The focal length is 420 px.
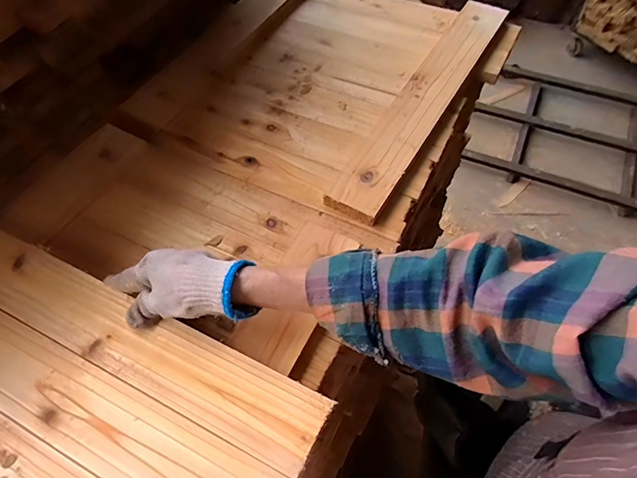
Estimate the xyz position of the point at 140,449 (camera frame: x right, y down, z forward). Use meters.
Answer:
(-0.154, 0.182, 0.352)

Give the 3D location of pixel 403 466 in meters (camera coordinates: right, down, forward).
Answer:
(0.352, 0.943, 1.719)

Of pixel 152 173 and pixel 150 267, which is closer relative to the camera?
pixel 150 267

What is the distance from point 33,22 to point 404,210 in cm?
52.0

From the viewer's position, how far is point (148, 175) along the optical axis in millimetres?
567

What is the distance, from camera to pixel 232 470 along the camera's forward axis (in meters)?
0.344

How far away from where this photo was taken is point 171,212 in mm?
537

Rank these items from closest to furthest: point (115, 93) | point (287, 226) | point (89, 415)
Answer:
1. point (89, 415)
2. point (287, 226)
3. point (115, 93)

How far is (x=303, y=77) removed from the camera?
687 mm

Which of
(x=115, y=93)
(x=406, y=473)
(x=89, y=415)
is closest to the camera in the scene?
(x=89, y=415)

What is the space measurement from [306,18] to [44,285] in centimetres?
64.5

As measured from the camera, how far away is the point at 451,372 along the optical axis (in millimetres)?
342

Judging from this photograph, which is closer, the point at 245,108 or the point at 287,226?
the point at 287,226

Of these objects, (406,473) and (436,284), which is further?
(406,473)

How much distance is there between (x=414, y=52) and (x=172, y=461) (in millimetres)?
688

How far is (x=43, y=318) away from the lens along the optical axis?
41.6 centimetres

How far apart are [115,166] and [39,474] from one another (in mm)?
377

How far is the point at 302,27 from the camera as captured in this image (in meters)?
0.778

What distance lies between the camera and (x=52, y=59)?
1.839ft

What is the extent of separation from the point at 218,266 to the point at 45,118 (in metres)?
0.411

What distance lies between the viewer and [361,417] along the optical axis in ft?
2.779

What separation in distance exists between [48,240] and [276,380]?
34.1cm

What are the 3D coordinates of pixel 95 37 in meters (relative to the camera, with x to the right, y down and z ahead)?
(-0.314, -0.282, 0.587)
